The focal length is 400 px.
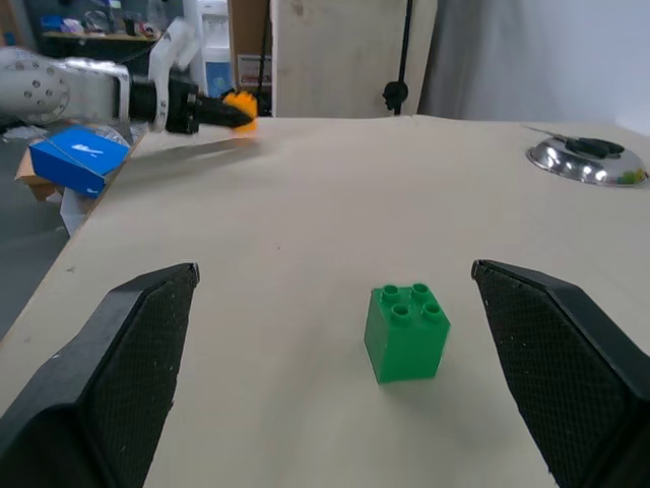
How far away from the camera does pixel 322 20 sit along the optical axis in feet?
3.48

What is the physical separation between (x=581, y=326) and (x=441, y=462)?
5.45 inches

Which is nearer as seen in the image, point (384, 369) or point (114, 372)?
point (114, 372)

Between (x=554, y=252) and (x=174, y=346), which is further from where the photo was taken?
(x=554, y=252)

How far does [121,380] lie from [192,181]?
0.39 meters

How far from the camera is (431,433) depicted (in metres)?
0.19

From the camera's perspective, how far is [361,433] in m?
0.19

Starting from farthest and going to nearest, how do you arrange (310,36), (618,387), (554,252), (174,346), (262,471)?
(310,36) → (554,252) → (262,471) → (174,346) → (618,387)

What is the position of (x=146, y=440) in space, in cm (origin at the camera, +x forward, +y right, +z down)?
(7.0, -3.0, 3.5)

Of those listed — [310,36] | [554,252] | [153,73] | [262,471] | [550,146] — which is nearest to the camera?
[262,471]

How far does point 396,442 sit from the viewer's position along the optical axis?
18.4cm

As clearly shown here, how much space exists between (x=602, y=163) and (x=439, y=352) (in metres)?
0.43

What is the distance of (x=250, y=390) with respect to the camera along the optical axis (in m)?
0.21

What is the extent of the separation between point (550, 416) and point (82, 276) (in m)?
0.30

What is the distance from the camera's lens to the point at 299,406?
199mm

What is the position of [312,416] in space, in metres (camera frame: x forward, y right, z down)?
(0.195, -0.003, 0.086)

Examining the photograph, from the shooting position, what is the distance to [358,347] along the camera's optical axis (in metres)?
0.24

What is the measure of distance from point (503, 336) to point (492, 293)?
1.1 centimetres

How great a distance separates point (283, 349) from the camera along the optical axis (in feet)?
0.76

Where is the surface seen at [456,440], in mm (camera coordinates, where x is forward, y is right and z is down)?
(185, 65, 93)

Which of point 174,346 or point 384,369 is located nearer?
point 174,346

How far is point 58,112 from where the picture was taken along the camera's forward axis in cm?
37.8

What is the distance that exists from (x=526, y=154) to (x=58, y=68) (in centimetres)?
57.1
